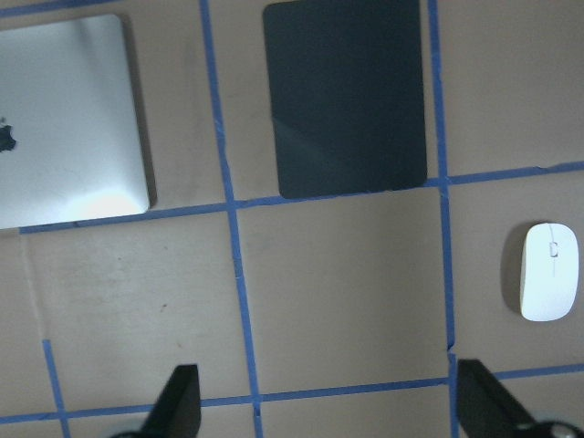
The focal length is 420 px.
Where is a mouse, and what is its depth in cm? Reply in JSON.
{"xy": [550, 265], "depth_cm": 45.6}
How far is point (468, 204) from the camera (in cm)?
47.0
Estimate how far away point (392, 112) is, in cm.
45.3
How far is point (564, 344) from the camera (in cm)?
49.4
